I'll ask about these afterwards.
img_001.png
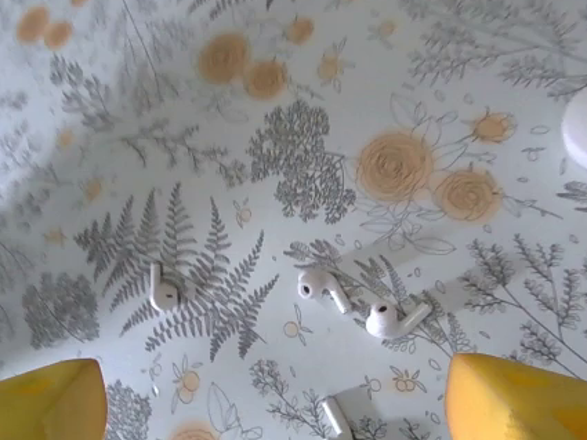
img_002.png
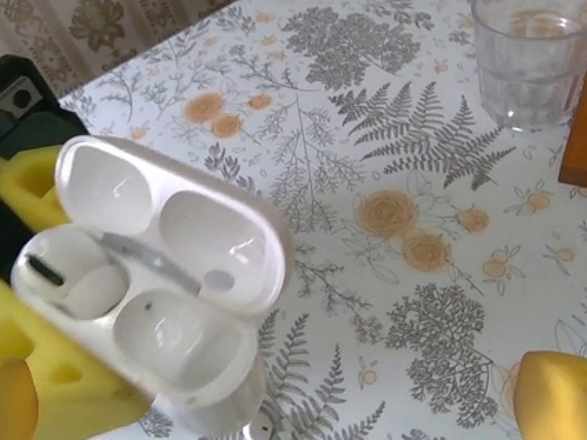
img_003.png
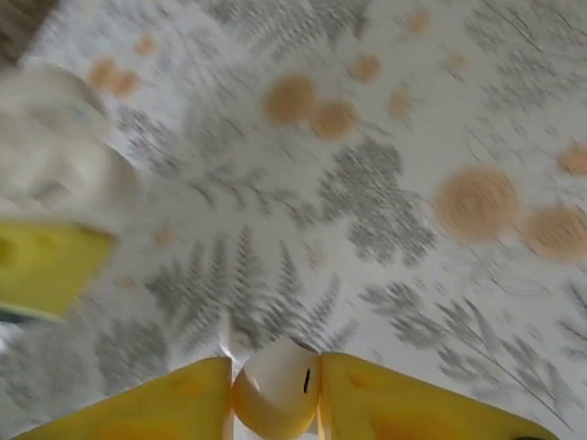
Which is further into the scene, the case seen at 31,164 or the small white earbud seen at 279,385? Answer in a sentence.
Between the case seen at 31,164 and the small white earbud seen at 279,385, the greater distance from the camera belongs to the case.

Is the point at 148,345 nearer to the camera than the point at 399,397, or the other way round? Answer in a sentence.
The point at 399,397 and the point at 148,345 differ in depth, and the closer of them is the point at 399,397.

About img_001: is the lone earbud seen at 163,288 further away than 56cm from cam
no

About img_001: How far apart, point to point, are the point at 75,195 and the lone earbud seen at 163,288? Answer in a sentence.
Taking depth into account, the point at 75,195 and the lone earbud seen at 163,288 are 11.6cm apart.

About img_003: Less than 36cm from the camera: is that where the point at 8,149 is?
yes

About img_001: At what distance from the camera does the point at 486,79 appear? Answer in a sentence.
The depth of the point at 486,79 is 29.0cm.

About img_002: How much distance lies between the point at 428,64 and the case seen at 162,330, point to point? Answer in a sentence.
The distance separating the point at 428,64 and the case seen at 162,330 is roughly 42.2cm.

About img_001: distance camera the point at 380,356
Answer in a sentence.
Relative to the camera, the point at 380,356 sits at a depth of 27.6cm.

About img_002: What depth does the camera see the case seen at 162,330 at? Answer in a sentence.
Measured from the camera, the case seen at 162,330 is 10.3cm away.

